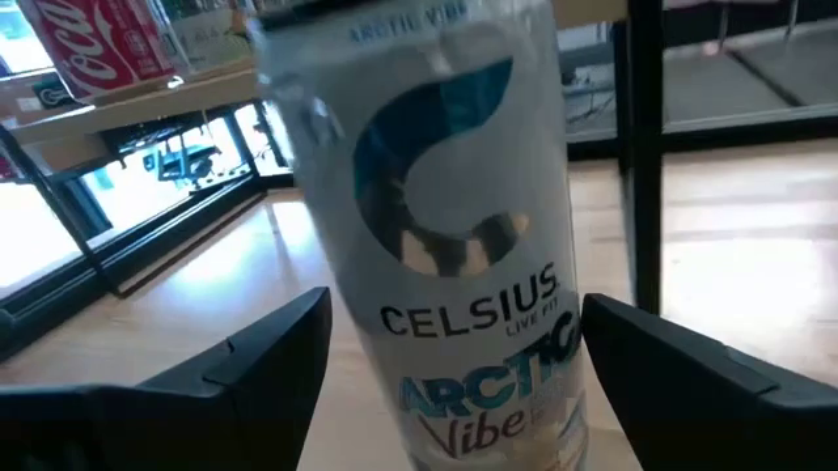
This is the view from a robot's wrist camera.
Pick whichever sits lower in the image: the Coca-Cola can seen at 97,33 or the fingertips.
the fingertips

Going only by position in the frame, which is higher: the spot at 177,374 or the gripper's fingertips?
the gripper's fingertips

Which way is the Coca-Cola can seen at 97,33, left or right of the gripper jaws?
left

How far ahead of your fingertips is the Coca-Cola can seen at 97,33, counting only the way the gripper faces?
about 7.4 in

